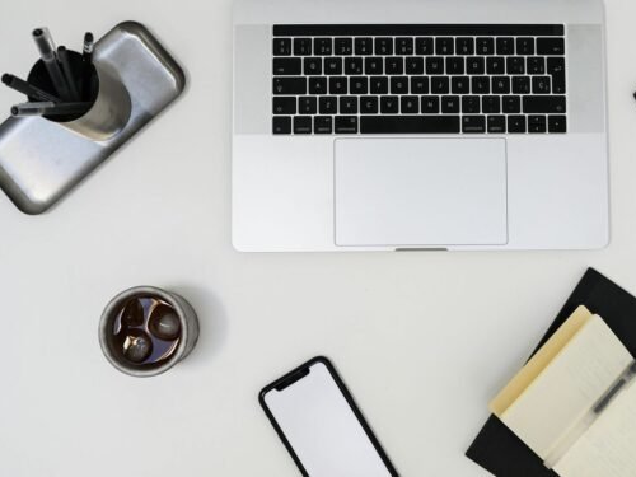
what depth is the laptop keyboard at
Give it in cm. 98.3 cm
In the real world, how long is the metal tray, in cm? 20.0 cm
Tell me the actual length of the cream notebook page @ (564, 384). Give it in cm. 12.7 cm
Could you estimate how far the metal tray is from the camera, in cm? 98.7 cm
